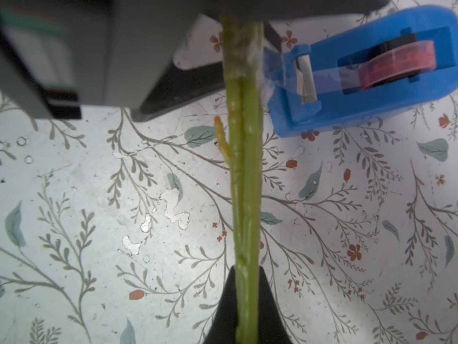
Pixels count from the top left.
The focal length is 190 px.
Tell me the horizontal and vertical moves to align the end effector with the blue tape dispenser. Roughly is fine. Answer: The alignment correction needed for the blue tape dispenser in the gripper frame is 83 millimetres to the right and 88 millimetres up.
Along the approach direction, how far must the gripper still advance to reach the blue tape dispenser? Roughly is fine. Answer: The gripper's remaining advance to be level with the blue tape dispenser is 63 millimetres.
